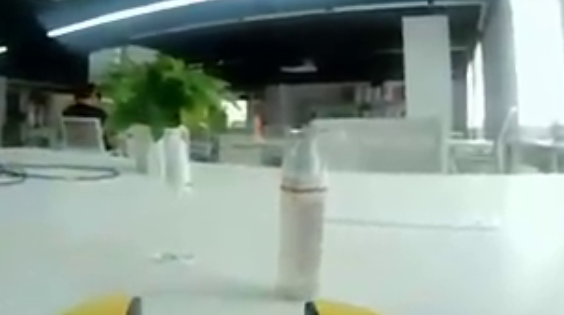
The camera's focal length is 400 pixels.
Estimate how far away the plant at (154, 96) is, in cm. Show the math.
Actual span: about 30.8 cm
Edges: (110, 101), (227, 89)
Span in the image = sqrt((227 - 110)^2 + (101 - 89)^2) = 118 px
Distance = focal length * actual span / span in the image = 400 * 30.8 / 118 = 104.4 cm
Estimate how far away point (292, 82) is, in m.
5.280
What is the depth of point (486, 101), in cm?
439.5
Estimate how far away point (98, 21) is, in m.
4.956
